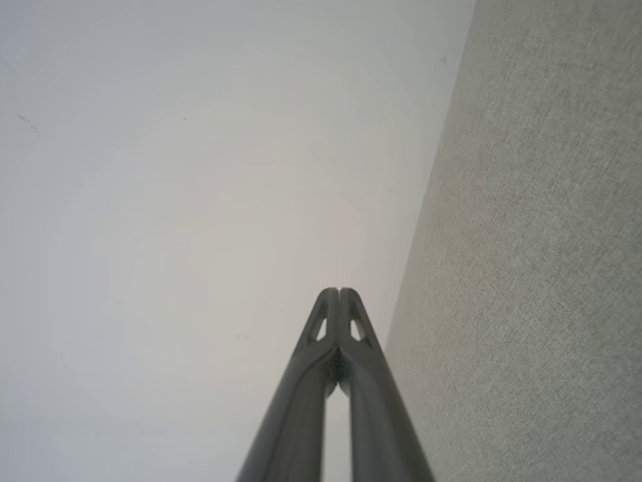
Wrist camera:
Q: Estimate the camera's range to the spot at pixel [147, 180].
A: 0.538 metres
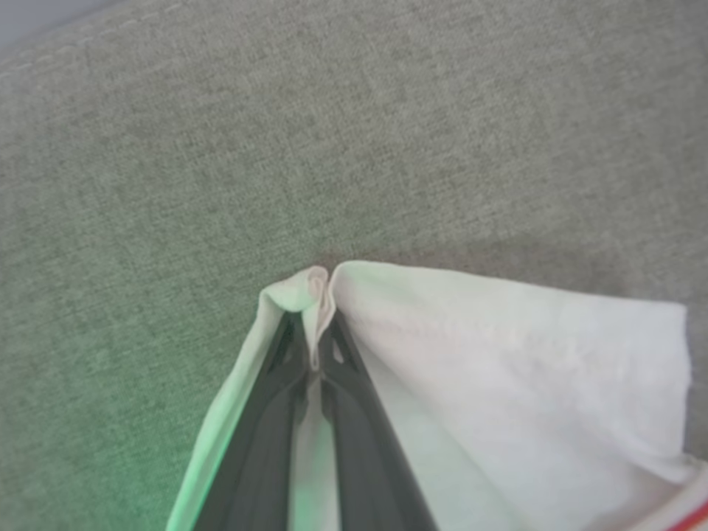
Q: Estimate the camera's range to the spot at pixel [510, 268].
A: 0.113 metres
